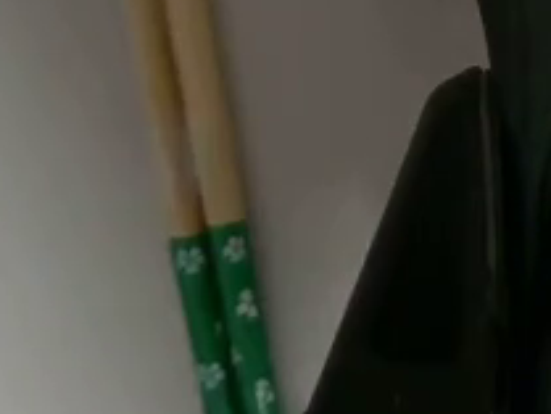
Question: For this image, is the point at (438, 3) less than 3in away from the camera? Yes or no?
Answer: No

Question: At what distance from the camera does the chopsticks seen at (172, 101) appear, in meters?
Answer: 0.179

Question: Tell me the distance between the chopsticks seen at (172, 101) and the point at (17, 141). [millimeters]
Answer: 32

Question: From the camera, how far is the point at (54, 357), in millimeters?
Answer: 197

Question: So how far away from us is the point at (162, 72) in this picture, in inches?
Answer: 7.0

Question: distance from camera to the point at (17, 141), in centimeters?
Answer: 18.7

